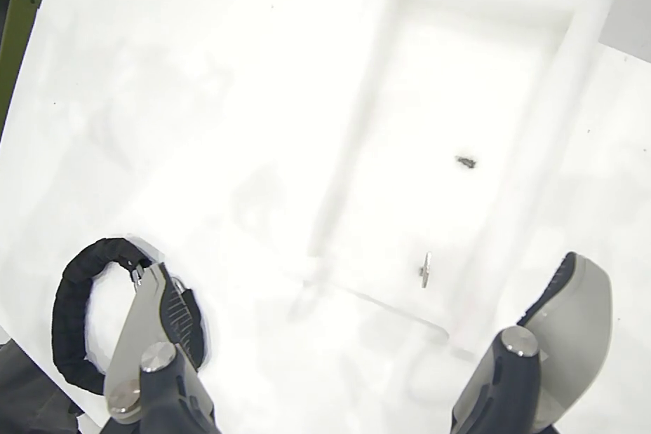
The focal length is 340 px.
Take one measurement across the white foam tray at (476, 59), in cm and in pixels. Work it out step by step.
Real size ≈ 16.5 cm
Opposite edges: (351, 111), (550, 173)
Apparent size = √((550 − 351)² + (173 − 111)²) = 208 px
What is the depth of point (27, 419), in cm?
60.5
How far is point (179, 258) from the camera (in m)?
0.36
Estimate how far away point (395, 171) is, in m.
0.27
